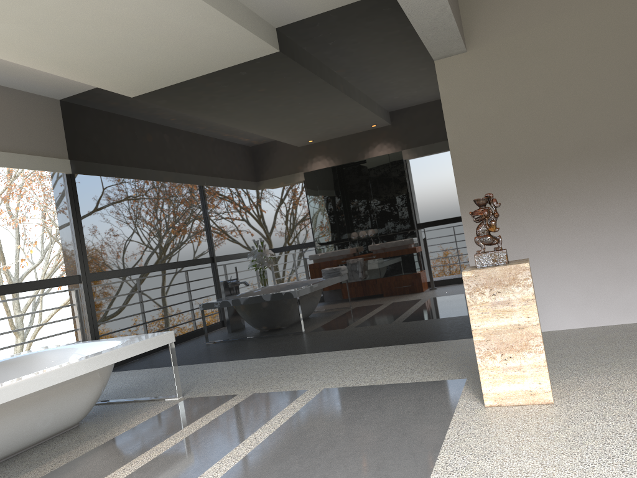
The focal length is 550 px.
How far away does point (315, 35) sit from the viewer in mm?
4942

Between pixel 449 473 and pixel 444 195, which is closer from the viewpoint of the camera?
pixel 449 473

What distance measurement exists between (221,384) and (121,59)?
9.28 ft

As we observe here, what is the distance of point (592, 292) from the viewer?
4214 millimetres

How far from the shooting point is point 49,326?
23.5 feet

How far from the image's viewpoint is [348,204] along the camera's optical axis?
192 inches

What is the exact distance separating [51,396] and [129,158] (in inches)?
117

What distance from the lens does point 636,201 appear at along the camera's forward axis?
161 inches

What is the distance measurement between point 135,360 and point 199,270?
4.09 feet

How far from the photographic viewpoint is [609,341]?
12.1 feet

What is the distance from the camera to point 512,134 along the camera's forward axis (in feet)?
14.4

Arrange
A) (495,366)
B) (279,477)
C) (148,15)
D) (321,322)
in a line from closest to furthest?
(279,477) → (495,366) → (148,15) → (321,322)

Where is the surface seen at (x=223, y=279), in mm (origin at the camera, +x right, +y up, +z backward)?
(-921, -443, -5356)

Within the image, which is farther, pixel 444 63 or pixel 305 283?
pixel 305 283

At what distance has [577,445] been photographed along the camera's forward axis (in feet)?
7.12

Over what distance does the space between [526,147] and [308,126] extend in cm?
187

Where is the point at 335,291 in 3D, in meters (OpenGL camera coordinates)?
(0.15, -0.52, -4.95)

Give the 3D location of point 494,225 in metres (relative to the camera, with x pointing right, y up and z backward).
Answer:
(0.92, 0.04, -2.87)

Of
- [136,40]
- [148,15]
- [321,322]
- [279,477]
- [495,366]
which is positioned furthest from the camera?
[321,322]

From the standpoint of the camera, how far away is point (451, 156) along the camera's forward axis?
14.9 feet

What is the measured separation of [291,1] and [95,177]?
284cm

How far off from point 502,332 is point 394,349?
194 centimetres

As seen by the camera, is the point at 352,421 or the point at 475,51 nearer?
the point at 352,421
